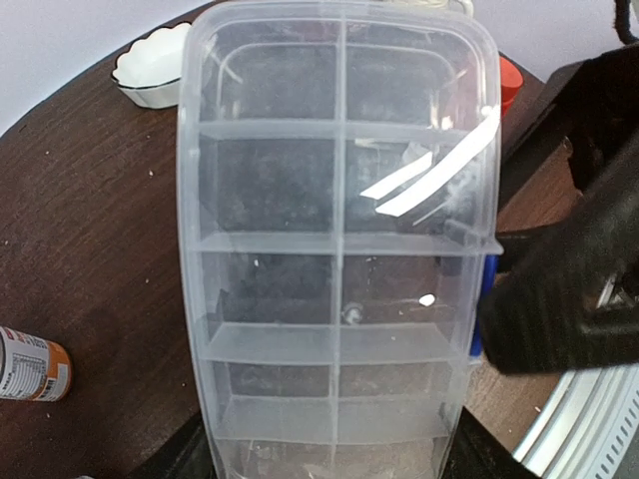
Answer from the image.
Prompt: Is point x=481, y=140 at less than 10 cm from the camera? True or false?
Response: True.

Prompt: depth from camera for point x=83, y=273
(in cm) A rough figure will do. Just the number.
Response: 25

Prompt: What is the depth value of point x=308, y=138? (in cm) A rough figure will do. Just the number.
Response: 6

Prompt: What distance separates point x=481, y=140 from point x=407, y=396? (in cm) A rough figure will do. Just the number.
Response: 6

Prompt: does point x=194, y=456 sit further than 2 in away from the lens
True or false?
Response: True.

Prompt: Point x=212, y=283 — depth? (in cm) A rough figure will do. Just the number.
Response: 7

